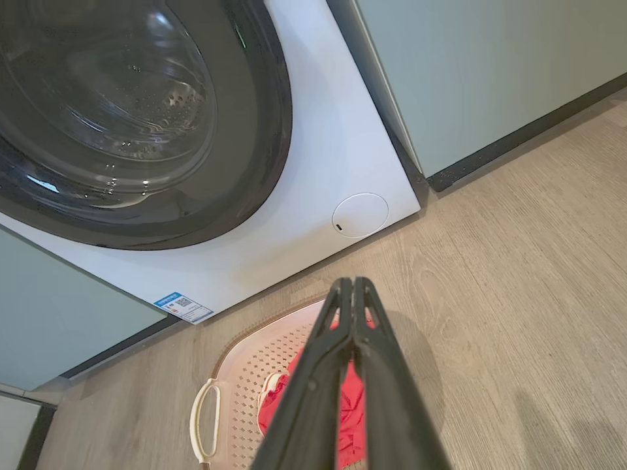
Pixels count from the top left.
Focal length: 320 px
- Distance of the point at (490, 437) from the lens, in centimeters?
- ~38.3 cm
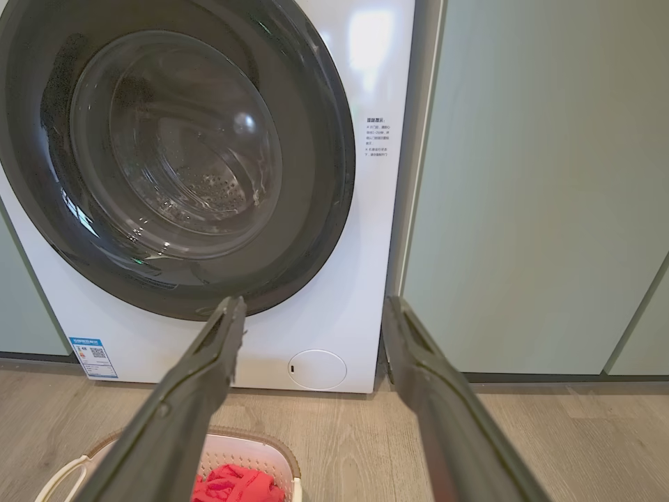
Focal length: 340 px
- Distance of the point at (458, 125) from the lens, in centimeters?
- ~46.7 cm
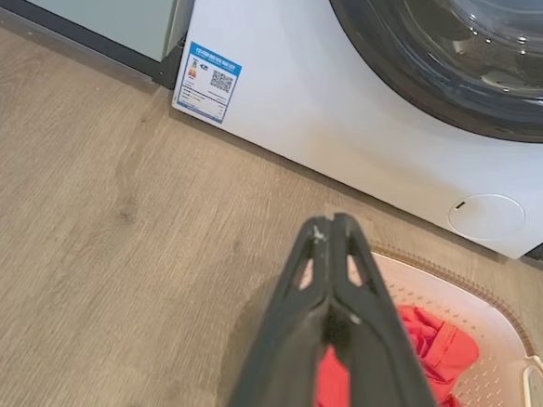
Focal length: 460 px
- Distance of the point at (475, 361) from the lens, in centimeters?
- ~51.0 cm
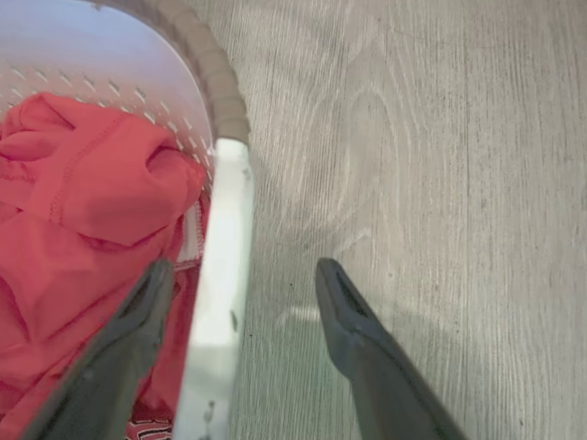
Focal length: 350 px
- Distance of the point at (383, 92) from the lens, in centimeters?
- ~27.8 cm
